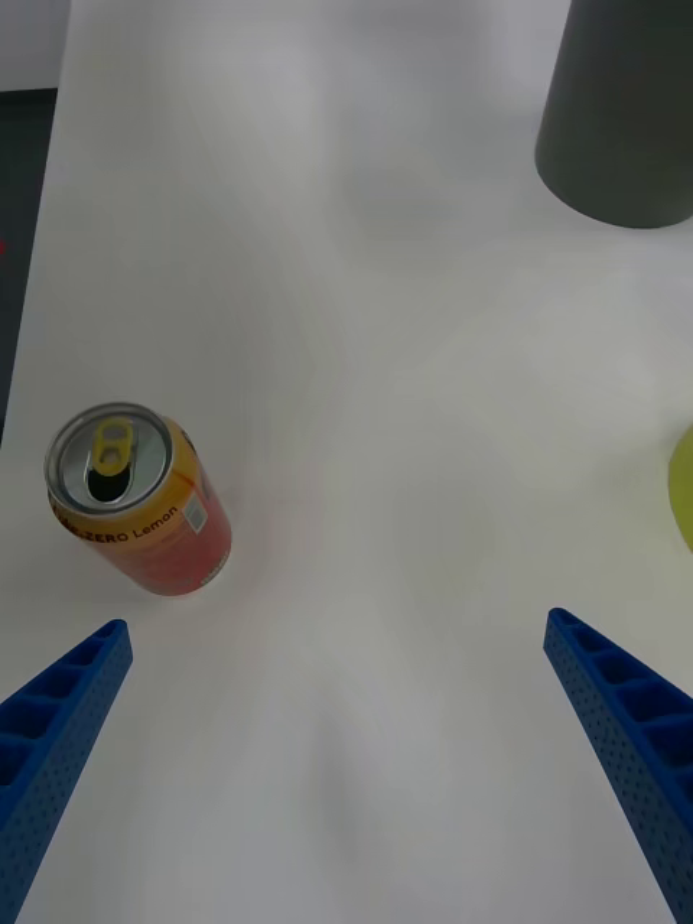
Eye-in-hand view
Could you estimate how far the can is from the camera? Answer: I'd estimate 23.2 cm.
How wide must the gripper open to fit around the can? Answer: About 6.3 cm, judging by the image.
